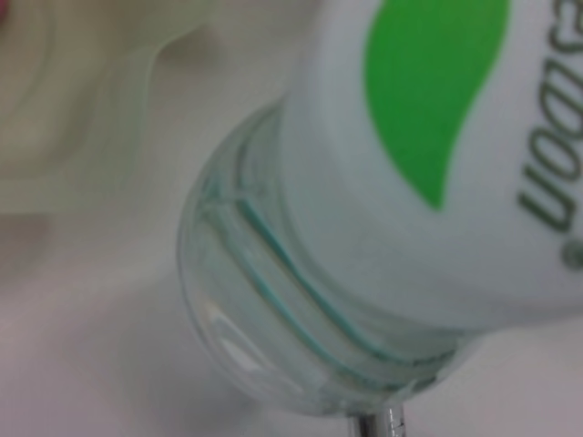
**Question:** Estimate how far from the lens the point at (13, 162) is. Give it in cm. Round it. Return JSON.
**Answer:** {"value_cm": 21}

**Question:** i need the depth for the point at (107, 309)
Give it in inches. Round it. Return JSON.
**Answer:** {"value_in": 8}

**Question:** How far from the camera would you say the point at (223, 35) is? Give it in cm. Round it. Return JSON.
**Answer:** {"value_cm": 24}

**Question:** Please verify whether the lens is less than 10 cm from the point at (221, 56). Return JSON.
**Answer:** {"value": false}

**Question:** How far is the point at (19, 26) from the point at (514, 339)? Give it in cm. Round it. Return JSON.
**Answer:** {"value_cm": 23}

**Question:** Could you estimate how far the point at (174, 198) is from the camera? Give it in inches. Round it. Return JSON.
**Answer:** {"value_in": 9}

